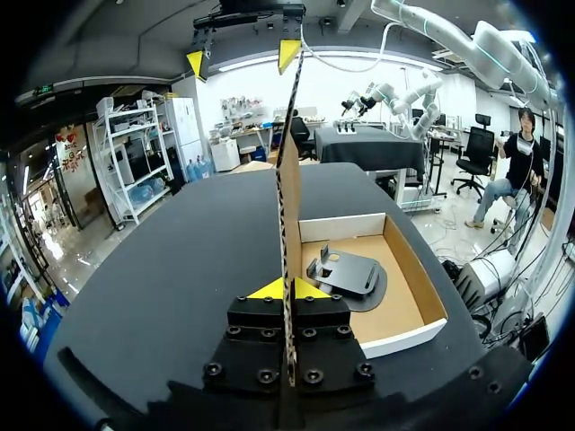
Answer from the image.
**Please identify which of the point at [223, 259] and the point at [245, 120] is nearest the camera. Answer in a sentence.**
Weighing the point at [223, 259] against the point at [245, 120] for camera distance, the nearer is the point at [223, 259].

**How far from the camera would you say the point at [365, 174] is? Answer in a sentence.**
The distance between the lens and the point at [365, 174] is 0.53 m.

**What's the depth of the point at [260, 138] in this frame? Answer in a sentence.**
In this image, the depth of the point at [260, 138] is roughly 4.20 m.

**Find the distance between the point at [163, 147] and the camera. Answer in a sentence.**
The distance between the lens and the point at [163, 147] is 2.89 m.

**Along the viewing direction, how far away is the point at [329, 251]? Answer in a sentence.**
The distance between the lens and the point at [329, 251] is 0.24 m.

**Distance of the point at [156, 118] from the lens? Answer in a sentence.**
The distance between the camera and the point at [156, 118] comes out to 2.62 m.

